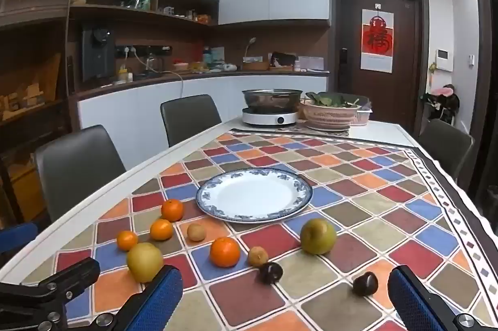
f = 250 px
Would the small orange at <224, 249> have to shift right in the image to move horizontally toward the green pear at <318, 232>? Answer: yes
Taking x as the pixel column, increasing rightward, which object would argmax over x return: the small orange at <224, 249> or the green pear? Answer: the green pear
